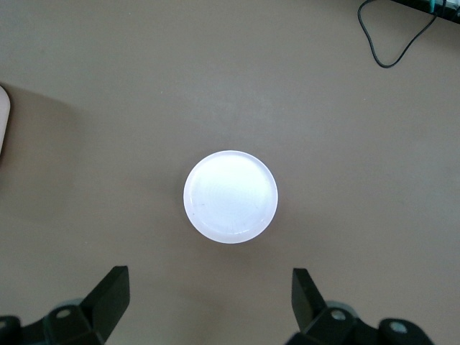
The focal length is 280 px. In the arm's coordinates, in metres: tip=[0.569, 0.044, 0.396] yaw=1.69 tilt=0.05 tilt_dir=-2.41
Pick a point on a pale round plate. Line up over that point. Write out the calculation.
Pale round plate: pixel (231, 192)
Going straight down, the gripper lands at: (230, 189)
Gap right in the image ≈ 0.001 m
Gap up in the image ≈ -0.006 m
Image right, in the arm's axes = (cos(yaw), sin(yaw)) = (cos(1.69), sin(1.69)) = (-0.119, 0.993)
Image up, in the arm's axes = (-sin(yaw), cos(yaw)) = (-0.993, -0.119)
Move = gap right × image right + gap up × image up = 0.001 × (-0.119, 0.993) + (-0.006) × (-0.993, -0.119) = (0.006, 0.002) m
New position = tip + move = (0.569, 0.044) + (0.006, 0.002) = (0.575, 0.046) m
Length of the move = √(0.006² + 0.002²) = 0.006 m
Already lined up (within 0.02 m)? 0.006 < 0.02, so yes
